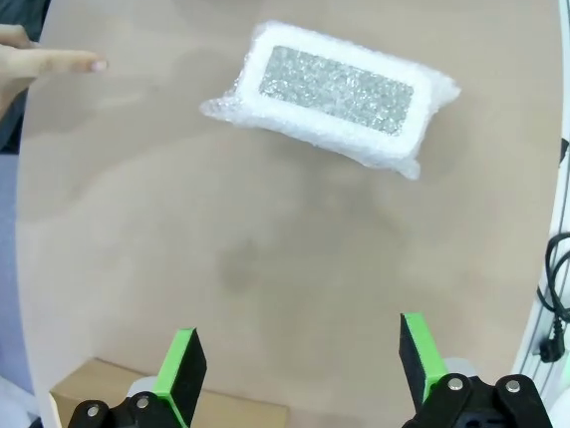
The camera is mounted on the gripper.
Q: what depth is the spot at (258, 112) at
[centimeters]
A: Roughly 26.0 centimeters
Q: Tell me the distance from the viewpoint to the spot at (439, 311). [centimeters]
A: Roughly 30.9 centimeters
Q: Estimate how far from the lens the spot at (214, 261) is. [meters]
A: Roughly 0.334 meters
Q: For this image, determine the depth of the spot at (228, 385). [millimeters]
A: Roughly 345 millimeters
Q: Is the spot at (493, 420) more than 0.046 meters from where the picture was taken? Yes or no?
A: Yes
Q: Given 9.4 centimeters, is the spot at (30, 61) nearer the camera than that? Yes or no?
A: No
